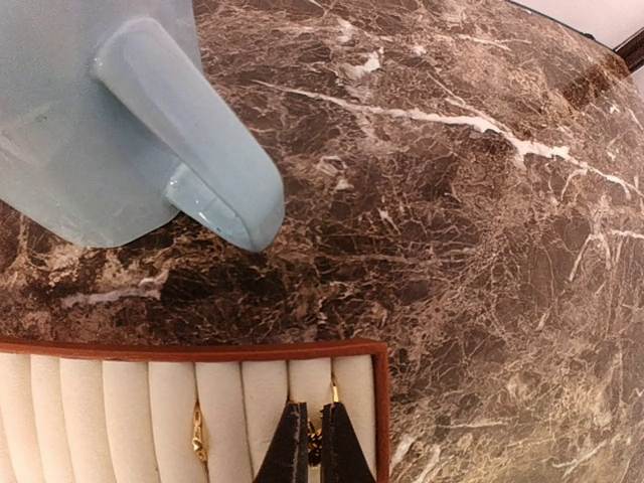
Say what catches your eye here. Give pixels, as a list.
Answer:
- gold ring (198,436)

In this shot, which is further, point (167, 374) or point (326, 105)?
point (326, 105)

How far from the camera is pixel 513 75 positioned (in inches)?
7.18

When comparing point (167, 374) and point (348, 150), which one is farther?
point (348, 150)

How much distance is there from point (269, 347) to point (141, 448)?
0.053 m

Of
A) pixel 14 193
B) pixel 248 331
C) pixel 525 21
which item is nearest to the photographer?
pixel 14 193

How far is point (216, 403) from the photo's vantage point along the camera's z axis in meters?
0.093

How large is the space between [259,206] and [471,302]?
0.109m

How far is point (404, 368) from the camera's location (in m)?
0.128

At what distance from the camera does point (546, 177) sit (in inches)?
6.60

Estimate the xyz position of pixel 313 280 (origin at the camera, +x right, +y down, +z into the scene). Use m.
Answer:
(0.000, 0.014, 0.129)

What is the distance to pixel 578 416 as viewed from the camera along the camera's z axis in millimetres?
141

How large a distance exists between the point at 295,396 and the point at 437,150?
0.408 feet

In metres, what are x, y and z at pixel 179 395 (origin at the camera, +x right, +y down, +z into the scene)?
(-0.040, 0.046, 0.091)

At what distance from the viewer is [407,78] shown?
6.30 inches

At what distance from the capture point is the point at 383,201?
14.1cm

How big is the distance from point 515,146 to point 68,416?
0.237 m

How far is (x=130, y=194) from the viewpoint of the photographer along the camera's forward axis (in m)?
0.088
